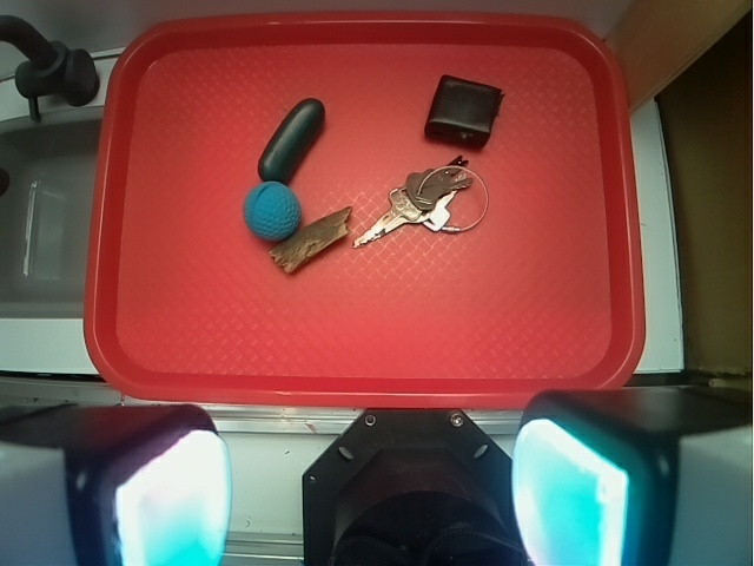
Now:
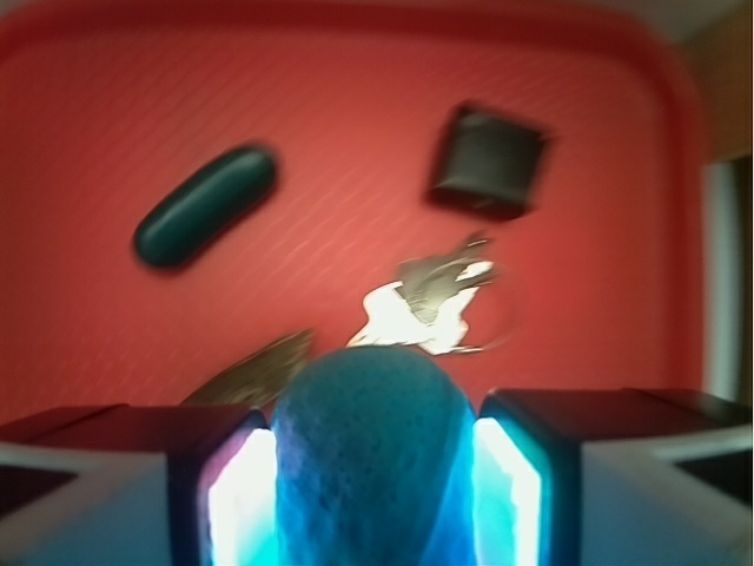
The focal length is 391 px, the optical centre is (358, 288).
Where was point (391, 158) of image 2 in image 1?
[402, 114]
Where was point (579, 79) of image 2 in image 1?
[527, 62]
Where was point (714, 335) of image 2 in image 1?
[649, 234]
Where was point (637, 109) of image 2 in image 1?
[572, 78]
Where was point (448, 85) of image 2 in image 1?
[438, 70]
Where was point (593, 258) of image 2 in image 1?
[540, 174]
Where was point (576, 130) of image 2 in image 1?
[526, 93]
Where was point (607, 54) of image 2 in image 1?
[547, 45]
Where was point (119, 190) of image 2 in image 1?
[241, 134]
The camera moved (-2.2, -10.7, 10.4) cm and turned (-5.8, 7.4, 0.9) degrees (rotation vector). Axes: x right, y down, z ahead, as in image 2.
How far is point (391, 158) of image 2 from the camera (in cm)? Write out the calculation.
In image 1: (402, 114)
Lens distortion: small
With the camera's turn undone = (402, 114) rotated by (5.8, -7.4, -0.9) degrees = (349, 65)
Disparity in y = 65 - 158 = -93 px
Pixels from centre = 65 - 288 = -223 px
Depth = (focal length * move down - pixels from centre * move ahead) / disparity = (391 * (-10.7) - (-223) * 10.4) / (-93) = (-4183.7 - (-2319.2)) / (-93) = -1864.5 / (-93) = 20.0 cm
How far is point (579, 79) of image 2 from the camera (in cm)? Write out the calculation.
In image 1: (527, 62)
Lens distortion: too large to triangulate
Estimated depth: about 20.1 cm
